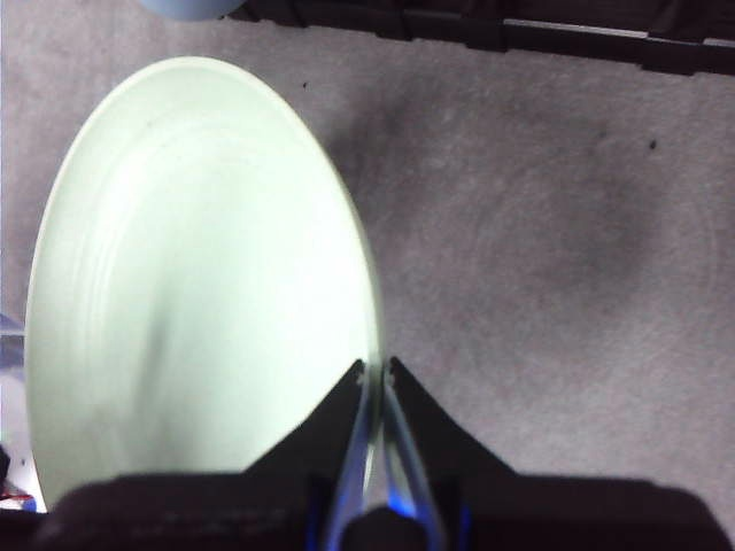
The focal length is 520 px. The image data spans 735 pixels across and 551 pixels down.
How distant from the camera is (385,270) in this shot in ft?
1.060

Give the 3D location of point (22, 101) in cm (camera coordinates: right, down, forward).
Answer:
(-36.1, -17.6, 52.7)

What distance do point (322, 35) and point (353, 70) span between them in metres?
0.039

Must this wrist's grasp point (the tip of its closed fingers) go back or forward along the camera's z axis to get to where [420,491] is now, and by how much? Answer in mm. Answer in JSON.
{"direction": "back", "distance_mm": 54}

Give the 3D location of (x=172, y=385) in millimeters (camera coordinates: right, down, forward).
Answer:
(-83, 46, 213)

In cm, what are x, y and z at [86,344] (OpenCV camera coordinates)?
(-12.8, 3.1, 23.0)

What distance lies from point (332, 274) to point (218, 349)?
6.7cm

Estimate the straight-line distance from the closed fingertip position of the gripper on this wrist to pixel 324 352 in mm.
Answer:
36

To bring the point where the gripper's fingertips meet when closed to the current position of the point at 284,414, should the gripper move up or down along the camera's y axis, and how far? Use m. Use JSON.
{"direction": "down", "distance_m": 0.022}

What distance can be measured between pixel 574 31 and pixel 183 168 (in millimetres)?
201

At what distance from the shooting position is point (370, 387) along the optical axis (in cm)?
11.5

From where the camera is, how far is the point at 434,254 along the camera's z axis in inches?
12.15

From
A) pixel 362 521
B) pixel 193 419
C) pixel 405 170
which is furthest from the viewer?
pixel 405 170

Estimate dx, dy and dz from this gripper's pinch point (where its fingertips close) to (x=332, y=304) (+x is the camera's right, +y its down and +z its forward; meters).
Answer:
(-0.014, -0.016, 0.029)

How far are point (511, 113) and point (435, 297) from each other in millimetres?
114

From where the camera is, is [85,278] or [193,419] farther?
[85,278]

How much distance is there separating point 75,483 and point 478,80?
0.285 metres

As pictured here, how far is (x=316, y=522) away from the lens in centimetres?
6.3

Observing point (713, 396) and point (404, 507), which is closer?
point (404, 507)

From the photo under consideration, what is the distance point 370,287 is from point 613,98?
21.2cm

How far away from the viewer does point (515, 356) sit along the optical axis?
283mm

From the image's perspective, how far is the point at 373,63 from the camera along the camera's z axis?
33.8 cm

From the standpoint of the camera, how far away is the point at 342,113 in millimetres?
346

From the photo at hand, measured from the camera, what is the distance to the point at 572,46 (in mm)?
272

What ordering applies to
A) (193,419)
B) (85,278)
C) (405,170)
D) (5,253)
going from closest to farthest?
(193,419), (85,278), (405,170), (5,253)

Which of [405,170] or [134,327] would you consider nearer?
[134,327]

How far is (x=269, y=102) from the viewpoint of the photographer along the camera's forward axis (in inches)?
6.21
